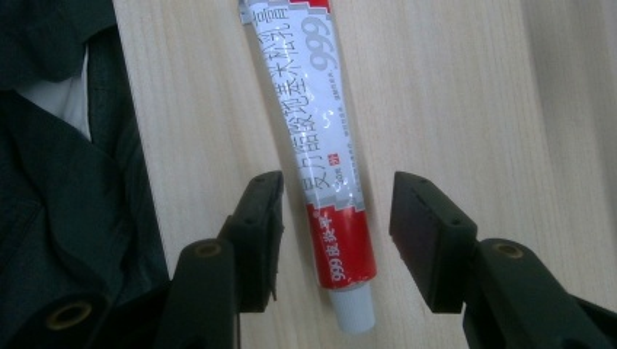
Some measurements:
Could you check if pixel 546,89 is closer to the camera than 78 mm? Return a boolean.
False
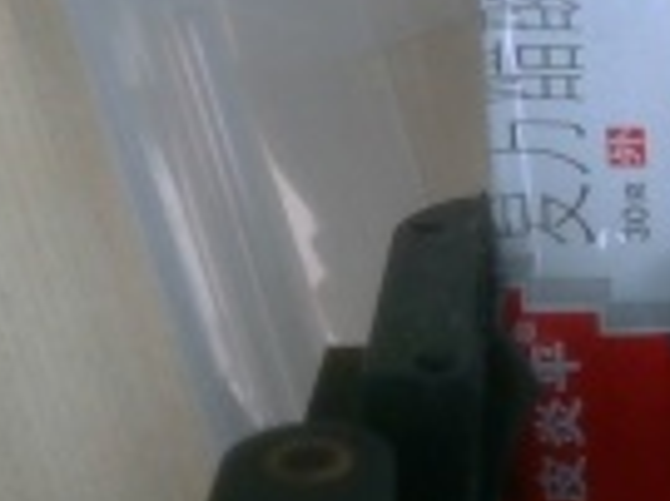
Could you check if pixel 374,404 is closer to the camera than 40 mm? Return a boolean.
False
